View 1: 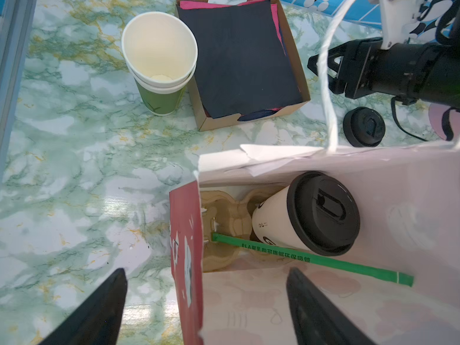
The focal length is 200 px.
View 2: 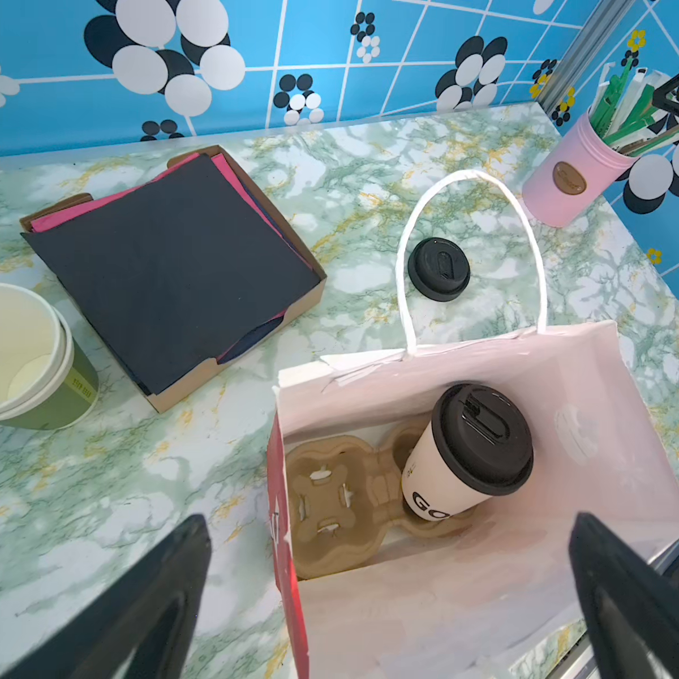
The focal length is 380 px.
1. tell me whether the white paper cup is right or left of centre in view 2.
right
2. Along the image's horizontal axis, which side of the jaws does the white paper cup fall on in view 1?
left
